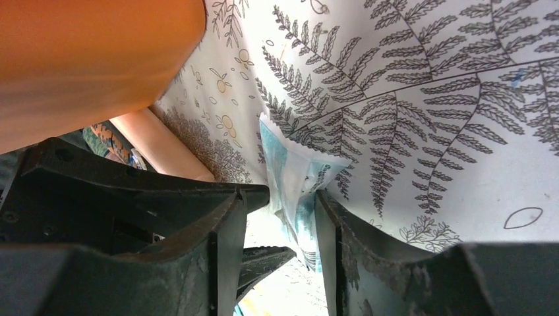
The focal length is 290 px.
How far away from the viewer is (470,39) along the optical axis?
78 mm

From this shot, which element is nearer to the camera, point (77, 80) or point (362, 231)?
point (362, 231)

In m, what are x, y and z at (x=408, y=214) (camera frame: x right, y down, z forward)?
(0.052, 0.022, 0.117)

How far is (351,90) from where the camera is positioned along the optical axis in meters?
0.11

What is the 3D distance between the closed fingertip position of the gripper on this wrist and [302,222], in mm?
21

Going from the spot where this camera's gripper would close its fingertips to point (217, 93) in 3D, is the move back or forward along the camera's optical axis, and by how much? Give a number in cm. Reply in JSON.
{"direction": "forward", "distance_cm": 3.4}

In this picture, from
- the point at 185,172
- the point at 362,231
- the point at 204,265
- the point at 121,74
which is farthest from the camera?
the point at 185,172

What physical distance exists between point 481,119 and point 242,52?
11.2cm

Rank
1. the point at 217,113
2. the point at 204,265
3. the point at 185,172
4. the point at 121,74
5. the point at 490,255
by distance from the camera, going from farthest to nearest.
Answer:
the point at 185,172 → the point at 217,113 → the point at 121,74 → the point at 204,265 → the point at 490,255

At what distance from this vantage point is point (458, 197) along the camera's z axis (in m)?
0.10

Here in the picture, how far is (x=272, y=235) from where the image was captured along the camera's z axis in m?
0.21

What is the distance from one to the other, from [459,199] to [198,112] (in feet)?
0.58

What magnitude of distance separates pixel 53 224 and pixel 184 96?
0.409 ft

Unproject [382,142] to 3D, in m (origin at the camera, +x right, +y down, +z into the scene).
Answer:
(0.039, -0.007, 0.112)

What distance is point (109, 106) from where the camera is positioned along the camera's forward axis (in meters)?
0.19

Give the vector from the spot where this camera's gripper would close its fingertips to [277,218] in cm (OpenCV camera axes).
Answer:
(-0.3, 2.1, 4.5)

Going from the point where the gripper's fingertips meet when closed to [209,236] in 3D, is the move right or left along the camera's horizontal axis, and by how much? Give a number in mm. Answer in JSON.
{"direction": "left", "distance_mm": 21}

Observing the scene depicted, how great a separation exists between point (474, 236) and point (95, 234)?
16.8cm

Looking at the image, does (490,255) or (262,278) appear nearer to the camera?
(490,255)

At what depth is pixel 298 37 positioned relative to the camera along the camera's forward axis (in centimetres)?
12.0

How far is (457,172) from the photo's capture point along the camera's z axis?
9.6cm

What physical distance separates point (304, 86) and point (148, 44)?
0.279 feet

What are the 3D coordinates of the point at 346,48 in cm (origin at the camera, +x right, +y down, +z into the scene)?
(2.4, -4.2, 10.6)

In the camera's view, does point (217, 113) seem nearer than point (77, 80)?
No

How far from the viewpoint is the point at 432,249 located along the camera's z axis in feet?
0.38

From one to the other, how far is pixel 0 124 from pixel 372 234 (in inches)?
6.34

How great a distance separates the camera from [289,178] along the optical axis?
0.14 m
